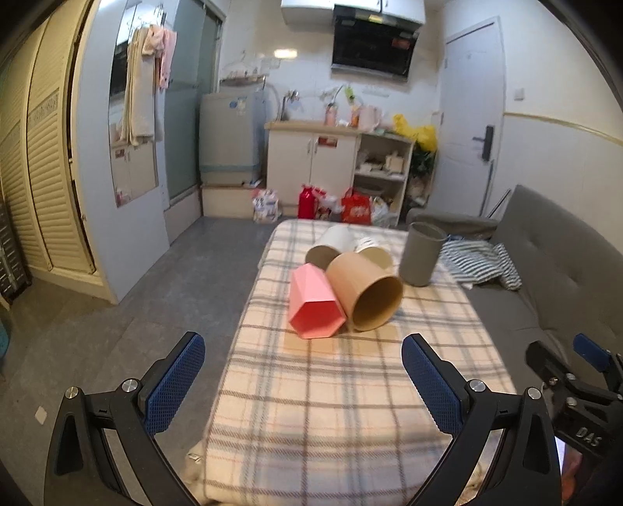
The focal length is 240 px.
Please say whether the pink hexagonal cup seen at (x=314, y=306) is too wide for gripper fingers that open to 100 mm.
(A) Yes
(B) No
B
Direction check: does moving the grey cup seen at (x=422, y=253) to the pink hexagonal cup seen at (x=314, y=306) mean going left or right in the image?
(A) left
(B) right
A
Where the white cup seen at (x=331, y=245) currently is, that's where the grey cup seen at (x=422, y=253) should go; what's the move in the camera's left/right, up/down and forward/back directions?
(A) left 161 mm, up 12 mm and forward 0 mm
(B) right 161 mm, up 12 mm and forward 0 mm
A
